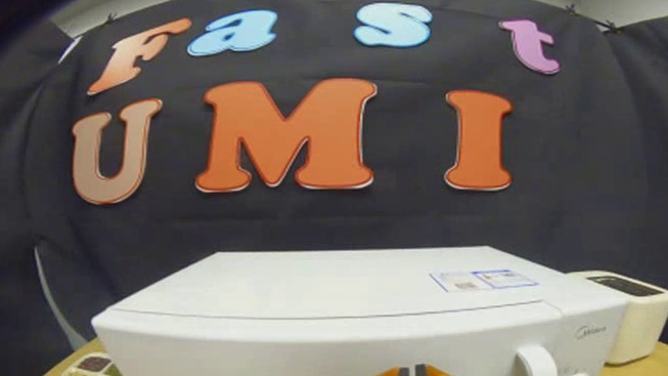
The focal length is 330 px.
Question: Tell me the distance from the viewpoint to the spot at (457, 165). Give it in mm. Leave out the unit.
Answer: 700

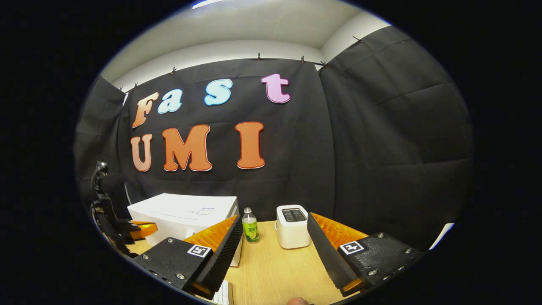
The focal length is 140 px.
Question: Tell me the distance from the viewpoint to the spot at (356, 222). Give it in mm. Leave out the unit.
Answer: 632

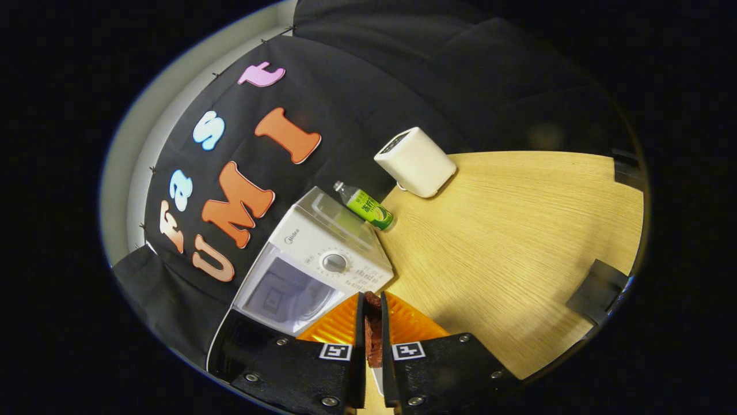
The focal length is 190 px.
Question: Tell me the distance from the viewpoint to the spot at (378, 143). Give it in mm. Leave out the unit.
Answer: 711

